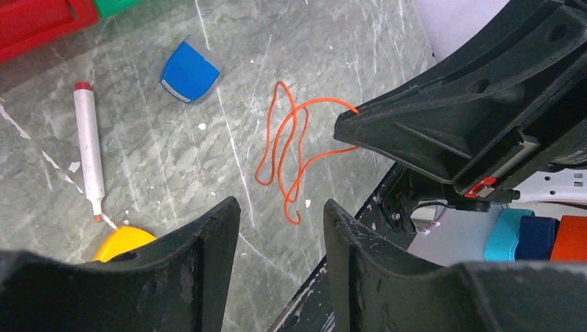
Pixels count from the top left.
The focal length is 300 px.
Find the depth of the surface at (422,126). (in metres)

0.174

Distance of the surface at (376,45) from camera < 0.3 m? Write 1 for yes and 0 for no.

0

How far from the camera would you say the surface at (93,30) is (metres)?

0.246

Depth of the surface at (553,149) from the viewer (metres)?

0.146

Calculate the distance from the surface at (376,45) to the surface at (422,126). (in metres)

0.357

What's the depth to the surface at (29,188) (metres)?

0.219

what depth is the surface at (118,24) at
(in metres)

0.258

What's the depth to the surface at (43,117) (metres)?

0.225

